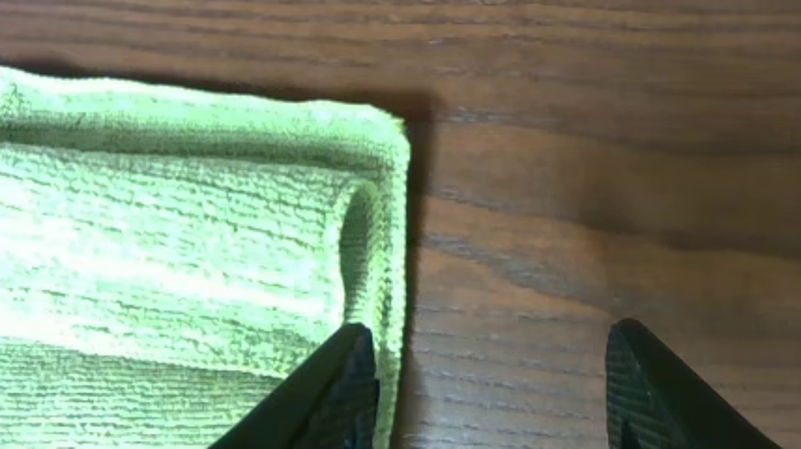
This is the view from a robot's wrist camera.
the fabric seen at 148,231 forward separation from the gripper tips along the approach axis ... 68 millimetres.
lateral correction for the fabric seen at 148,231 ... 92 millimetres to the left.
